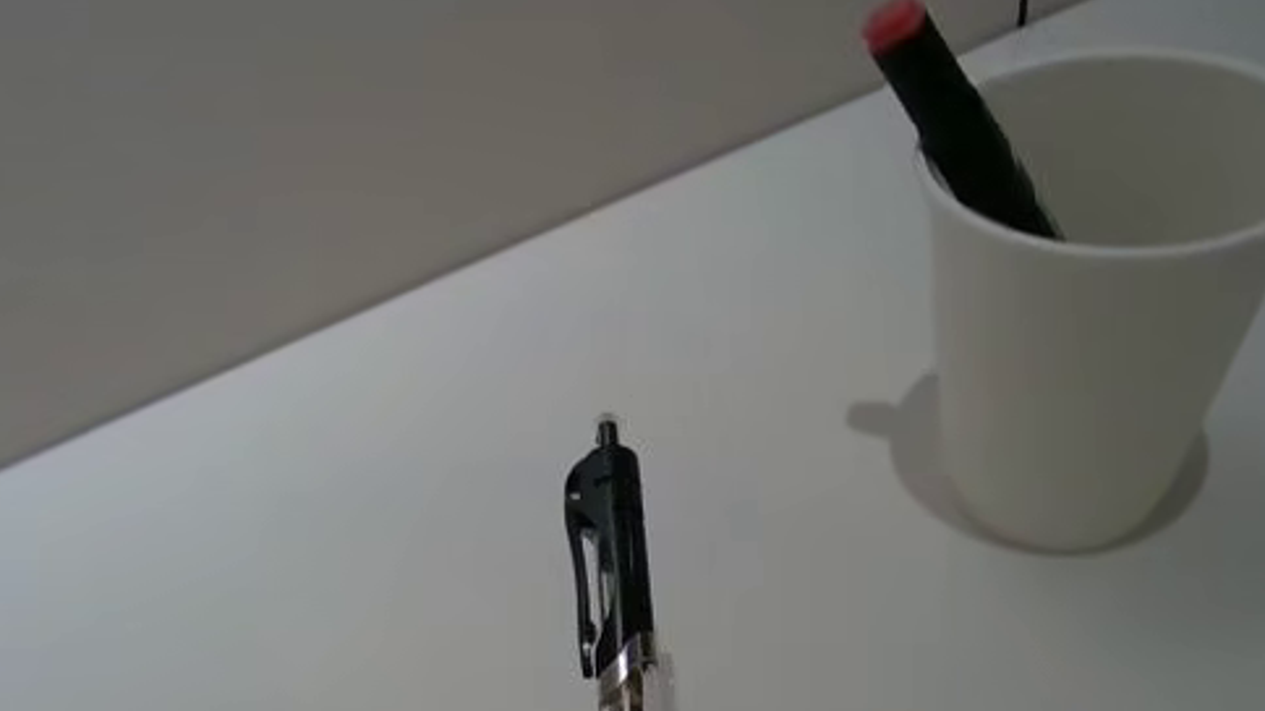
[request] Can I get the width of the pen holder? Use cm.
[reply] about 9.2 cm
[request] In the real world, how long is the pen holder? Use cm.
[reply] about 13.6 cm
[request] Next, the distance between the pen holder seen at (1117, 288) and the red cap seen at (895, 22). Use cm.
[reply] about 8.6 cm
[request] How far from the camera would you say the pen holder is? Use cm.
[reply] about 24.3 cm
